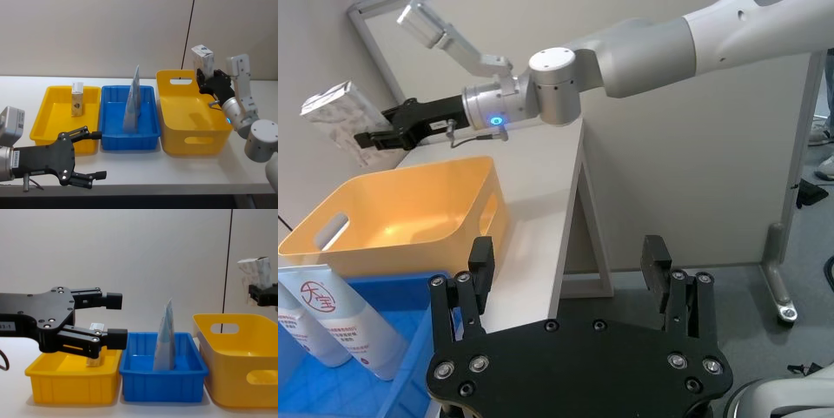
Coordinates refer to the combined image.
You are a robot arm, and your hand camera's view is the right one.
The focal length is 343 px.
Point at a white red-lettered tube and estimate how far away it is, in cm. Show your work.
Position in the image: (343, 317)
Edges: (329, 331), (362, 297)
Apparent span = sqrt((362 - 329)**2 + (331 - 297)**2) = 47 px
Actual span ~ 5.4 cm
Depth = focal length * actual span / apparent span = 343 * 5.4 / 47 = 39.4 cm
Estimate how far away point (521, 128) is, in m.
0.977
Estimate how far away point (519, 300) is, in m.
0.486
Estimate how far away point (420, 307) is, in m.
0.523
